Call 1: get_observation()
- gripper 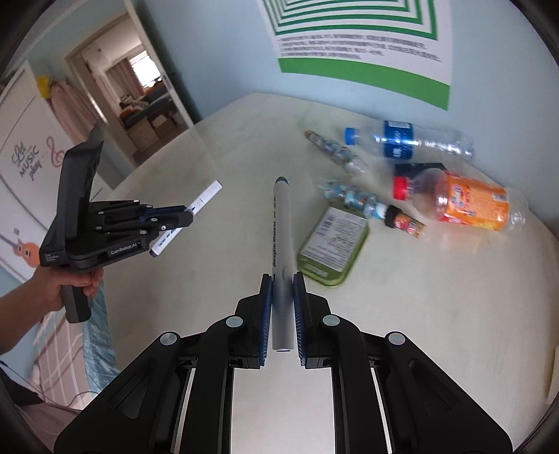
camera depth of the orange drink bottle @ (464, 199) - 184 millimetres
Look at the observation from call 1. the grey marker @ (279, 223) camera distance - 145 millimetres
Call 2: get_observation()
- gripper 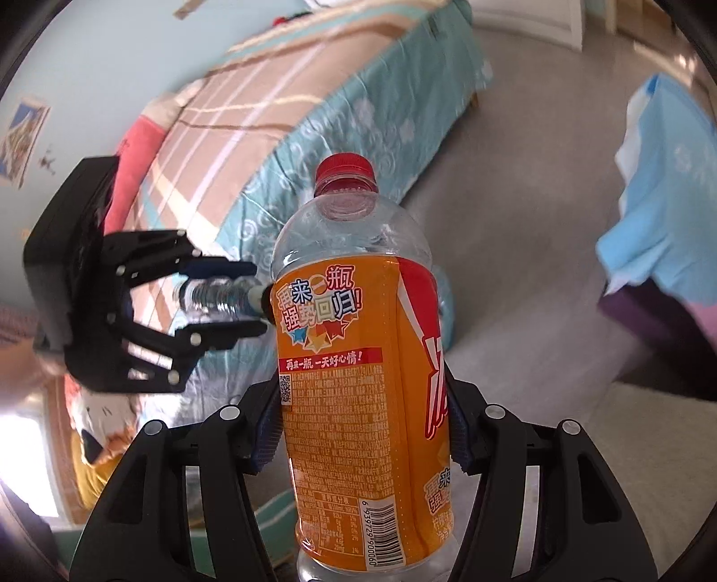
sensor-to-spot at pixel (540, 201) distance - 614 millimetres
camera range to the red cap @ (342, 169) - 113 millimetres
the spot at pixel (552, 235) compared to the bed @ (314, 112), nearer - The bed @ (314, 112)
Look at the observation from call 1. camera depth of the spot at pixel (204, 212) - 373 millimetres
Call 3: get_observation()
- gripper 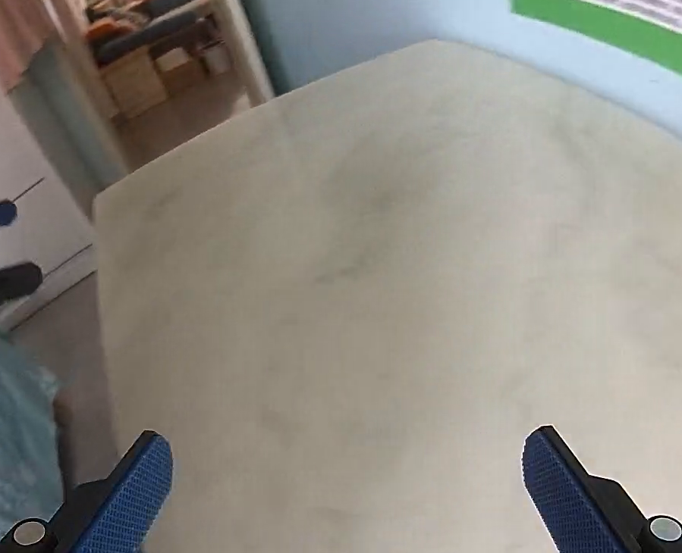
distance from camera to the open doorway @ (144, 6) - 3619 millimetres
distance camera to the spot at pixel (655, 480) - 217 millimetres
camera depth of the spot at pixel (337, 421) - 310 millimetres
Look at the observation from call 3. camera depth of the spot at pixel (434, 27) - 799 millimetres
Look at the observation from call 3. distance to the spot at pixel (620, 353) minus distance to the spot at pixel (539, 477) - 188 millimetres
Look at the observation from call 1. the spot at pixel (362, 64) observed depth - 316 millimetres
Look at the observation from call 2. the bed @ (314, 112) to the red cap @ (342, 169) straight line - 418 millimetres
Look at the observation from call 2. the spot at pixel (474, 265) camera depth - 674 millimetres
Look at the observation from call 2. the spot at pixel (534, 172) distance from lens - 631 millimetres
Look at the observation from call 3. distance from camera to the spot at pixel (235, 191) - 557 millimetres
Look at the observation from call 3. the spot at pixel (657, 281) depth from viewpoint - 316 millimetres
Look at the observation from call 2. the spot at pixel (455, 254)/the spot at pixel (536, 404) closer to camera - The spot at pixel (536, 404)
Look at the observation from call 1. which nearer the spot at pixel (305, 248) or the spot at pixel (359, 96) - The spot at pixel (305, 248)
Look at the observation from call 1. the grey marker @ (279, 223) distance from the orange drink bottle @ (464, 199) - 223 millimetres
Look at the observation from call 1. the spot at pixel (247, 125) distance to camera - 540 millimetres
